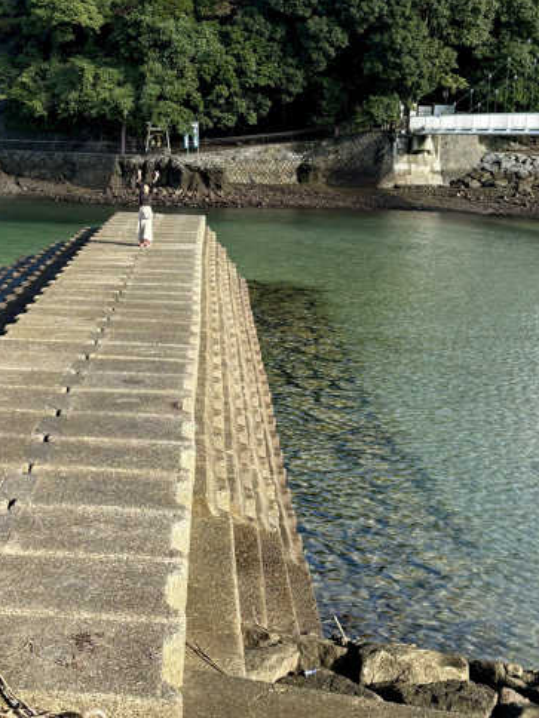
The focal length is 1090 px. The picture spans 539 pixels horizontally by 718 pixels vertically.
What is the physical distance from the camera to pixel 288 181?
2613 inches

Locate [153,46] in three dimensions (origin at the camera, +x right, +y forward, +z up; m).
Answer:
(-6.76, 62.66, 18.33)

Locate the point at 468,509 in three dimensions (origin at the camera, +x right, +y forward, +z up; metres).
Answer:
(2.69, 15.41, -2.05)

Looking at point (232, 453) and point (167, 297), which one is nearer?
point (232, 453)

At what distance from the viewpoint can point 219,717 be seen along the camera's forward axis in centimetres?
683

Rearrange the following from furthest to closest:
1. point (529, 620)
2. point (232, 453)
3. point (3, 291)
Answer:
1. point (3, 291)
2. point (232, 453)
3. point (529, 620)

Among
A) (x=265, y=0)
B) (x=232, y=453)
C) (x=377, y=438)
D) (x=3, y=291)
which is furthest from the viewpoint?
(x=265, y=0)

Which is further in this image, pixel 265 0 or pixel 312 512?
pixel 265 0

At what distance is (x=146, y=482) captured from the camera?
9.62m

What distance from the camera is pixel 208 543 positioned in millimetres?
10116

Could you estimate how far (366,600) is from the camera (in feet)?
40.8

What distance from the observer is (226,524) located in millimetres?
10812

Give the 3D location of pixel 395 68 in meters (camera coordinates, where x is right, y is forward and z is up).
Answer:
(7.14, 62.58, 16.61)

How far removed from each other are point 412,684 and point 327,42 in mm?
57424

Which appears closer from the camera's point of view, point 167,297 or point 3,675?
point 3,675

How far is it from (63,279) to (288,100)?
149ft

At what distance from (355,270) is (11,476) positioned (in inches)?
1182

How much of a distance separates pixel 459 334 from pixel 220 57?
131ft

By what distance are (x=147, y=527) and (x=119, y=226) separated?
92.2ft

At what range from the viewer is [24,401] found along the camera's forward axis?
481 inches

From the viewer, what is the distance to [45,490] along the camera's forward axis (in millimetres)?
9240

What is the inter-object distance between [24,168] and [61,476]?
62527mm

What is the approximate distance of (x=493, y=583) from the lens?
13.2 metres
